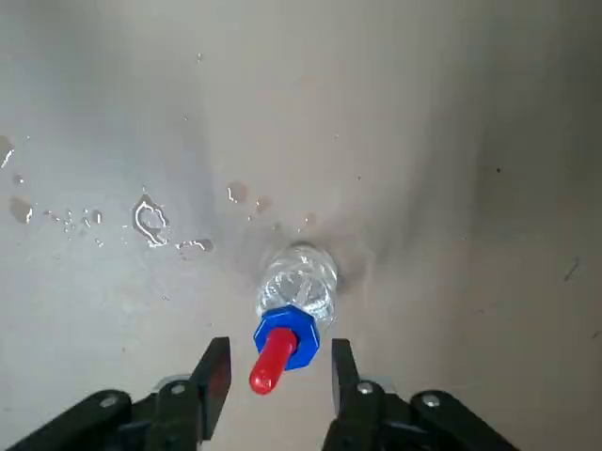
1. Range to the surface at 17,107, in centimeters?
Roughly 30cm.
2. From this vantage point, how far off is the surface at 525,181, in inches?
11in, roughly.
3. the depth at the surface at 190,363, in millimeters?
Its depth is about 331mm.
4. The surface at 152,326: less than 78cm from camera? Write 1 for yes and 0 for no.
1
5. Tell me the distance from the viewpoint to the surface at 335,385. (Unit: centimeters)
I'd say 13cm.
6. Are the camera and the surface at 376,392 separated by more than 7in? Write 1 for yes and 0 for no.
0
